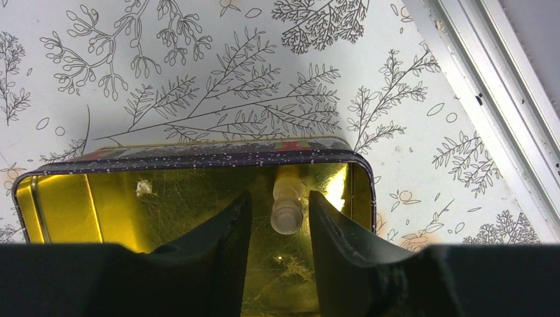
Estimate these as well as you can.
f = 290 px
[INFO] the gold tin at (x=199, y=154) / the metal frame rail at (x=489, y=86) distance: 19cm
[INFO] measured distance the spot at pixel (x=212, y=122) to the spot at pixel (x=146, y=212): 8cm
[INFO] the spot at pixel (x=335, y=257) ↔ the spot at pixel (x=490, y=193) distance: 16cm
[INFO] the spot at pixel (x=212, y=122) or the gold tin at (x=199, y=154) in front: the gold tin at (x=199, y=154)
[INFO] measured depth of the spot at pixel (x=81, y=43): 17cm
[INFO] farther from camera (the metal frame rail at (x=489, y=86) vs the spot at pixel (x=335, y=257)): the metal frame rail at (x=489, y=86)
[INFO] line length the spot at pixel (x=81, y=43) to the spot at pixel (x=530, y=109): 30cm
